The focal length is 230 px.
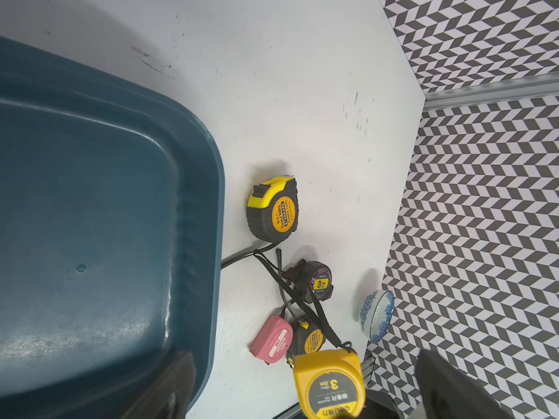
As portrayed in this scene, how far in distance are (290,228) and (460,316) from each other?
582 millimetres

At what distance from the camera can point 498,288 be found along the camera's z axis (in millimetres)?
536

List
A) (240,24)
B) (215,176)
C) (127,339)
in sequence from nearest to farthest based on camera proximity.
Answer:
(215,176), (127,339), (240,24)

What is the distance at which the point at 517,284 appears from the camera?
0.513 meters

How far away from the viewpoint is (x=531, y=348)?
48.1 centimetres

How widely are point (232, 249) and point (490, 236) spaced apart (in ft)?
2.106

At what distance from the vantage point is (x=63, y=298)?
0.188 meters

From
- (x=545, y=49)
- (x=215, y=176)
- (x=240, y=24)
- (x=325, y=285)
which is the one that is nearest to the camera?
(x=215, y=176)

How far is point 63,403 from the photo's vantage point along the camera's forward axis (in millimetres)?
193

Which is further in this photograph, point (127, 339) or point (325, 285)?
point (325, 285)

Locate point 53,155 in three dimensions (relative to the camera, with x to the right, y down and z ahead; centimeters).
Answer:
(-16.0, -3.5, 17.6)

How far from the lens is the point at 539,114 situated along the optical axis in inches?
20.80

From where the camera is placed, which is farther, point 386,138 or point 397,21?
point 386,138

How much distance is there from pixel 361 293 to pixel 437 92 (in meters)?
0.567

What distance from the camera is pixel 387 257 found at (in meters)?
0.660

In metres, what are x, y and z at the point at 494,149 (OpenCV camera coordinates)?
(0.545, -0.142, 0.577)

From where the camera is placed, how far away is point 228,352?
1.048 feet

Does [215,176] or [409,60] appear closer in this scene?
[215,176]

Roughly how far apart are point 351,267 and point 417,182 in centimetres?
35.9

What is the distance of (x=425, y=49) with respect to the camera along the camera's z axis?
1.741 ft

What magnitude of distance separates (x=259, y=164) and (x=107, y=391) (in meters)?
0.266

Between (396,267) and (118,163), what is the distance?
738mm

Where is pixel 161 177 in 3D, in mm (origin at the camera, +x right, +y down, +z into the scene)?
(-107, -26, 220)
